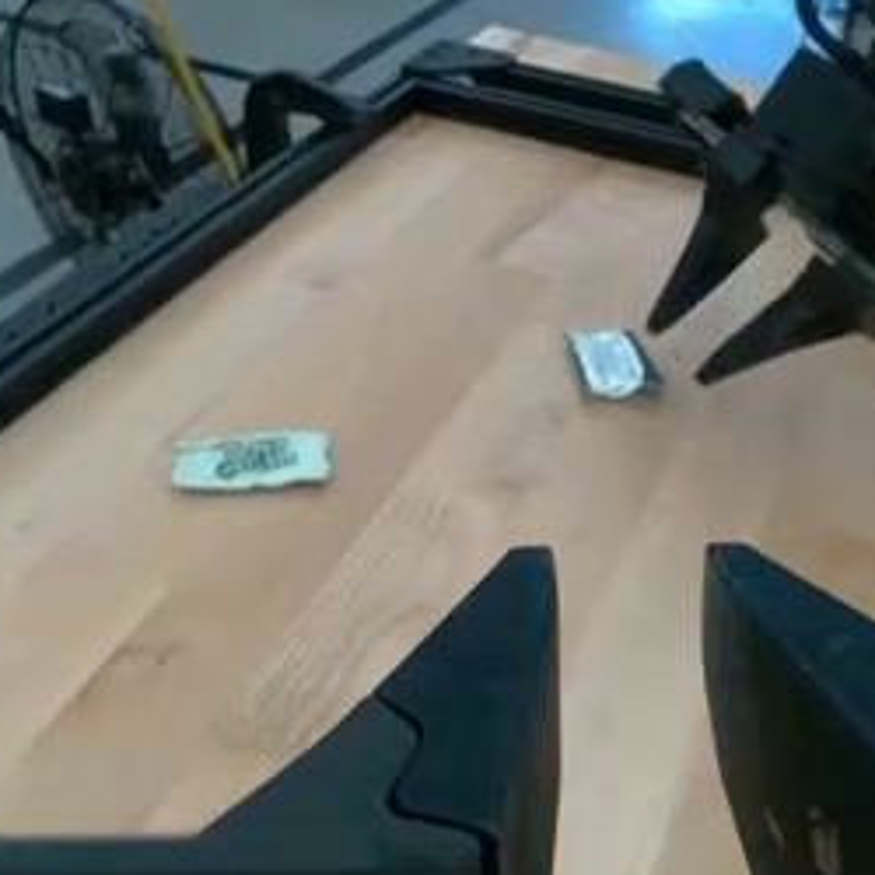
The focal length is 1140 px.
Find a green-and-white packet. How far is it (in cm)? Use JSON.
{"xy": [264, 460], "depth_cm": 45.5}
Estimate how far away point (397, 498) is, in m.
0.445
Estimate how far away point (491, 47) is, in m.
0.828
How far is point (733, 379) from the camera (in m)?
0.527
